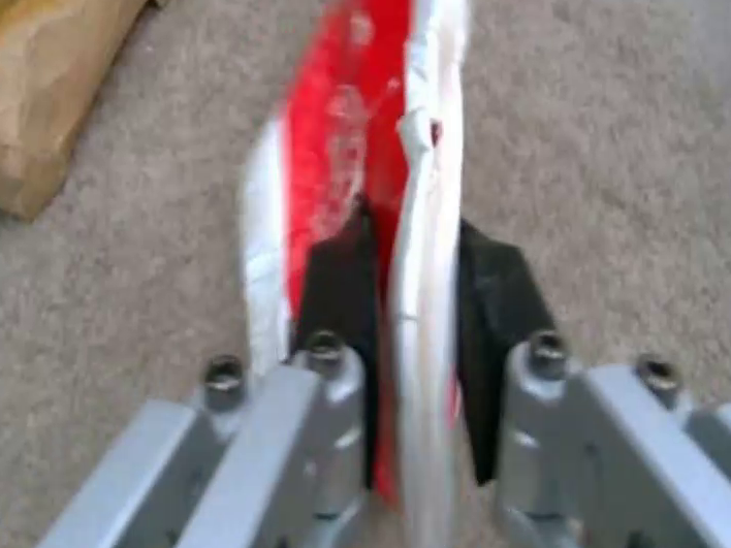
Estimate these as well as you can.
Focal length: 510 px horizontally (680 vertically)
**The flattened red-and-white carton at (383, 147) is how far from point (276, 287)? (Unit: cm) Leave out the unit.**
4.4

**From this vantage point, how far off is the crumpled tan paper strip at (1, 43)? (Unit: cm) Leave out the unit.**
14.8

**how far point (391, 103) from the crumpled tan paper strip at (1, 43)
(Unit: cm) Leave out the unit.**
12.0

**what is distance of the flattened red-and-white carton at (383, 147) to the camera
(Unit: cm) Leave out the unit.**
13.4

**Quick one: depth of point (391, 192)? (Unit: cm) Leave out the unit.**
12.4

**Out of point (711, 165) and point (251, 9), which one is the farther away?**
point (711, 165)

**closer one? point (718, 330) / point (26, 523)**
point (26, 523)

